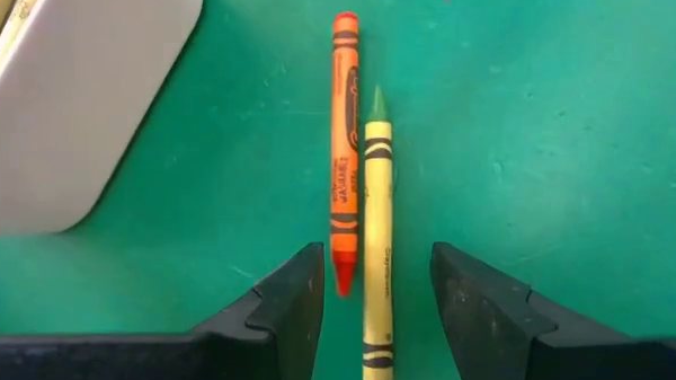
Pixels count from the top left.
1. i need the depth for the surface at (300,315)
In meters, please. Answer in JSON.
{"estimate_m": 0.071}
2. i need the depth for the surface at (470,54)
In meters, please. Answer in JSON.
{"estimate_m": 0.115}
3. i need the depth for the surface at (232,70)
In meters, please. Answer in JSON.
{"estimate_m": 0.136}
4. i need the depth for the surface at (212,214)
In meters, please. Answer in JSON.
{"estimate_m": 0.129}
